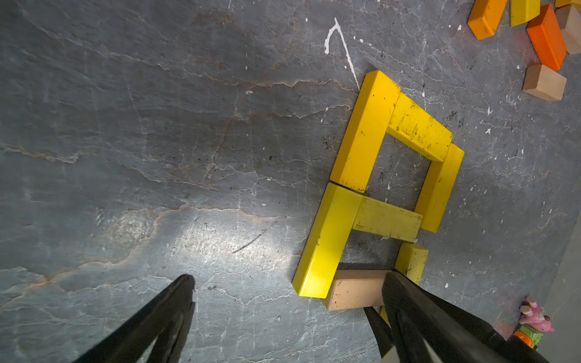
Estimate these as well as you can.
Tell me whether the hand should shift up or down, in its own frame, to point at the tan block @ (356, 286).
down
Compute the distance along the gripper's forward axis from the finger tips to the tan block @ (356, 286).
6.3 centimeters
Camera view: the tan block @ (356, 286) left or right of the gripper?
right
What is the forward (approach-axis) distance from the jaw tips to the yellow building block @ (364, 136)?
9.6 centimeters
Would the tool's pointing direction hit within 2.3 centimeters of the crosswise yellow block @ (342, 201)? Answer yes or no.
no
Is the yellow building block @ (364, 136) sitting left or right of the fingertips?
right
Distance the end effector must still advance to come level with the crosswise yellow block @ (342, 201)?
7.7 centimeters
